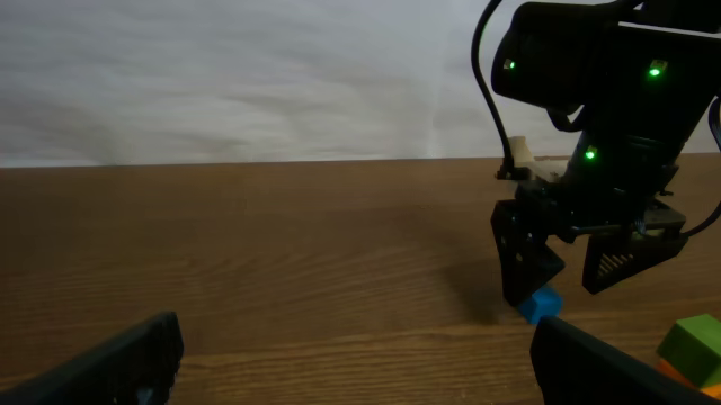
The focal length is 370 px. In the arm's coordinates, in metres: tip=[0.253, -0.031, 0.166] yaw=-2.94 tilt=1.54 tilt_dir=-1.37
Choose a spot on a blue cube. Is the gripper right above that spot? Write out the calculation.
Blue cube: at (541, 304)
Where the gripper would land: below the image
Error right in the image ≈ 0.168 m
Error up in the image ≈ 0.190 m
Image right, in the arm's axes = (cos(yaw), sin(yaw)) = (cos(-2.94), sin(-2.94)) = (-0.980, -0.200)
Image up, in the arm's axes = (-sin(yaw), cos(yaw)) = (0.200, -0.980)
Move = error right * image right + error up * image up = 0.168 * (-0.980, -0.200) + 0.190 * (0.200, -0.980) = (-0.127, -0.220) m
New position = tip + move = (0.253, -0.031) + (-0.127, -0.220) = (0.126, -0.251) m
Distance to move = sqrt((-0.127)^2 + (-0.220)^2) = 0.254 m
Lined up (within 0.02 m)? 0.254 >= 0.02, so no
